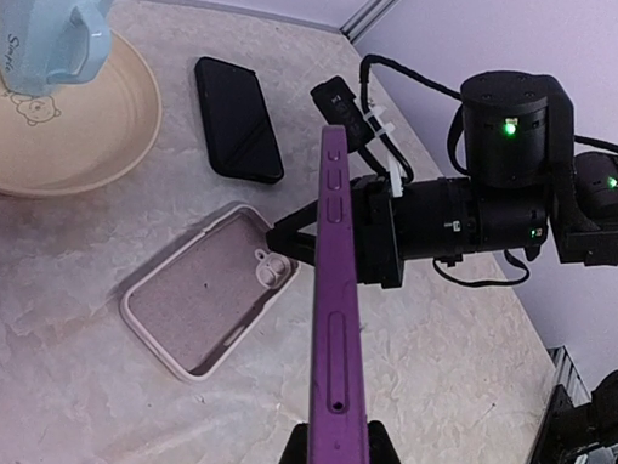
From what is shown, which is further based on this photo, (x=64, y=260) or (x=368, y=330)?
(x=368, y=330)

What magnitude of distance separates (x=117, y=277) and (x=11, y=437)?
12.6 cm

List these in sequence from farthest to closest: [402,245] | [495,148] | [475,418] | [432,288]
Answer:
[432,288], [475,418], [402,245], [495,148]

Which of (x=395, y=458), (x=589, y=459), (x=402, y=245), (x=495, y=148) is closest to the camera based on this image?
(x=395, y=458)

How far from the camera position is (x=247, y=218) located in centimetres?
36.6

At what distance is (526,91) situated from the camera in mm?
229

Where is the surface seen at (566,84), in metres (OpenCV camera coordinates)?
(0.417, -0.241, 0.583)

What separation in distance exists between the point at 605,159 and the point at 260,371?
0.30 m

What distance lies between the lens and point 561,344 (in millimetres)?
686

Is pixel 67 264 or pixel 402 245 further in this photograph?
pixel 402 245

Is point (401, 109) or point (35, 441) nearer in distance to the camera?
point (35, 441)

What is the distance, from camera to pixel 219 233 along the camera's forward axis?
0.34 meters

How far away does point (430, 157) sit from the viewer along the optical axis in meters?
0.74

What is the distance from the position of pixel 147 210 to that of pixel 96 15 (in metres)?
0.15

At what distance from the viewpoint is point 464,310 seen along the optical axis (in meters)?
0.52

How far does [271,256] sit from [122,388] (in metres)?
0.17

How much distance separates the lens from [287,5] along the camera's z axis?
2.086 feet

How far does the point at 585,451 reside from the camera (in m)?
0.46

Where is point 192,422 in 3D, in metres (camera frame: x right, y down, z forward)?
(-0.075, 0.120, 0.247)

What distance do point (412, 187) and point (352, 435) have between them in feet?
0.82

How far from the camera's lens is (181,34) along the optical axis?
43.0 cm

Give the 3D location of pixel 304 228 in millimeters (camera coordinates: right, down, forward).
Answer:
(-4, -2, 323)

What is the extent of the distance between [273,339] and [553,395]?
20.15 inches
